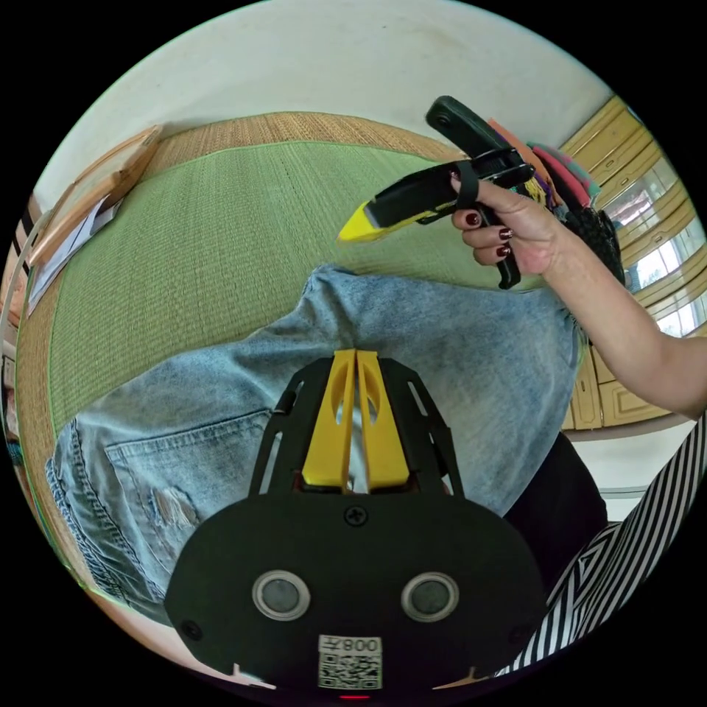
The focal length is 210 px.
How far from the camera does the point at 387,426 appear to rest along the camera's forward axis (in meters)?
0.079

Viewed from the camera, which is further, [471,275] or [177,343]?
[471,275]

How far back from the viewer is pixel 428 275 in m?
0.273

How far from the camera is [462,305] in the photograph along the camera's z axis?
25.6 centimetres

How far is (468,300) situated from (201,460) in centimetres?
34.8

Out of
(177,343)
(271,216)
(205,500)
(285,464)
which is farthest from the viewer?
(271,216)

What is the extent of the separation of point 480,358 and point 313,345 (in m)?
0.210

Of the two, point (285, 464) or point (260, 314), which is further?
point (260, 314)

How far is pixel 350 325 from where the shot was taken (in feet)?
0.639

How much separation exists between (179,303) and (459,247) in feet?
1.401

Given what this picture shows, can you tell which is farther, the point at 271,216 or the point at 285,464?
the point at 271,216

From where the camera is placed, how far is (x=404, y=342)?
217 millimetres

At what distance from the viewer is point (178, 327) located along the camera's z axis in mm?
165

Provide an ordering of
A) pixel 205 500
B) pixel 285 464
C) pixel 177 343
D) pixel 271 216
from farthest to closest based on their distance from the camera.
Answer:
pixel 271 216 > pixel 177 343 > pixel 205 500 > pixel 285 464

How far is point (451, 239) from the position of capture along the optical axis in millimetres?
313

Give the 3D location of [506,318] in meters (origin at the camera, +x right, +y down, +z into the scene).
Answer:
(0.238, -0.065, 0.277)

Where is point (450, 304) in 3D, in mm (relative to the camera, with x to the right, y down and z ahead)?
(121, -71, 249)

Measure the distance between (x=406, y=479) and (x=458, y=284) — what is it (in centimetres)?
30.5

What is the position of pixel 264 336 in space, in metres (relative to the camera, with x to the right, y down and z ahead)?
(-0.075, -0.018, 0.155)

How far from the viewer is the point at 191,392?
129mm

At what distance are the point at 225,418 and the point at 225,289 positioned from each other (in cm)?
13.9

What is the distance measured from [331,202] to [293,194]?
2.30 inches

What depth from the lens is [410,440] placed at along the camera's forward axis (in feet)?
0.241
